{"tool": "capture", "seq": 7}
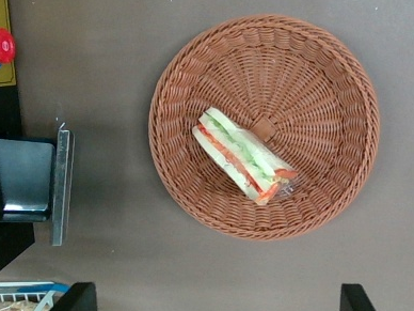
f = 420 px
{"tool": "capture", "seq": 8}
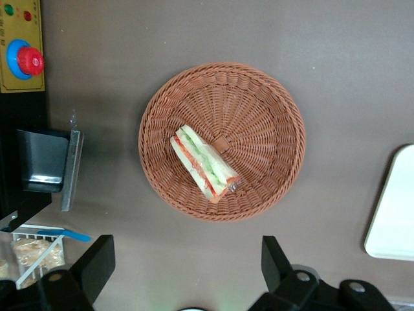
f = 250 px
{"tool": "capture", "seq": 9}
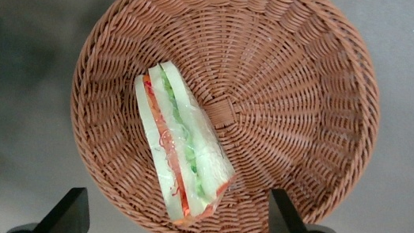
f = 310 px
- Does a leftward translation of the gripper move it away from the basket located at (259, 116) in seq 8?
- Yes
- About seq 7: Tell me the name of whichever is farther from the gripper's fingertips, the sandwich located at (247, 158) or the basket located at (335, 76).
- The basket
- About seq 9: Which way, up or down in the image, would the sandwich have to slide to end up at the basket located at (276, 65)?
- Up
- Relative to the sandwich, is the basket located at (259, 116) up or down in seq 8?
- Up
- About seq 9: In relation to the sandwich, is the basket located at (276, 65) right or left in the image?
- Right
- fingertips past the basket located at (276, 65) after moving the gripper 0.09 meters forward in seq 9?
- No
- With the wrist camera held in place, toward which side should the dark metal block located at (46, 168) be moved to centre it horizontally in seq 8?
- Right
